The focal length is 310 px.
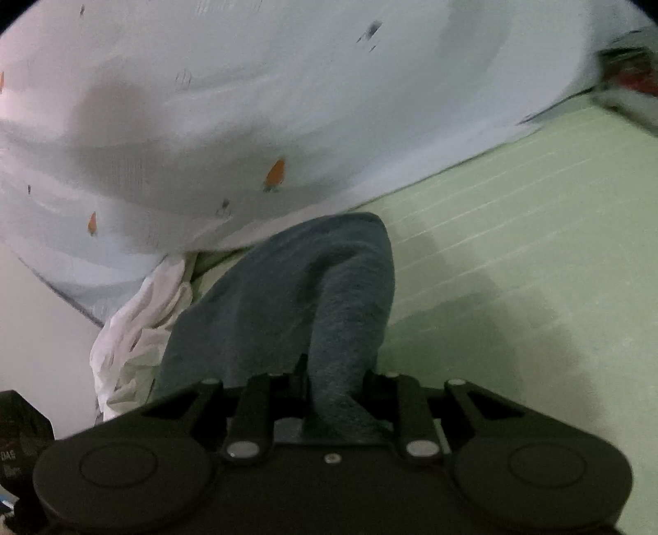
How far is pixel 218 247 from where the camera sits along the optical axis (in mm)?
542

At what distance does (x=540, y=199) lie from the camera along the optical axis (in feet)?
0.907

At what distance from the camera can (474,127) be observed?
0.391 metres

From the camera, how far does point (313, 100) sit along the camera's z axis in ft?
1.214

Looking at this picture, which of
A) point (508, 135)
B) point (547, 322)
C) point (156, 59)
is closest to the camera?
point (547, 322)

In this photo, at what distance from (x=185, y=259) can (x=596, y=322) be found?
2.115 ft

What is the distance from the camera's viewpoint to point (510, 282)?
0.785 feet

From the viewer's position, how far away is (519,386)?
17.8 centimetres

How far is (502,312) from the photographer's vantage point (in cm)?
22.6

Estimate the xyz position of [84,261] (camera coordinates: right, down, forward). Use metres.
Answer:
(-0.590, -0.055, 0.539)

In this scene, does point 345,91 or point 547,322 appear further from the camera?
point 345,91

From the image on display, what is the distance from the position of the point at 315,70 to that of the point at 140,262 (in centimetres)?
51.2

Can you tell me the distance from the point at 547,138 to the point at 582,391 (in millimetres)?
366

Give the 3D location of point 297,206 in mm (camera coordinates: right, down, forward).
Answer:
(-63, -131, 496)

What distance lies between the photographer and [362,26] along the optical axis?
30.1cm

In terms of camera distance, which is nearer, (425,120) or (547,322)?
(547,322)

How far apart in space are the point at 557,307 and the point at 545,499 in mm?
217

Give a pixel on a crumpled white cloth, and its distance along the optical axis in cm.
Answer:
(136, 329), 44.7 cm
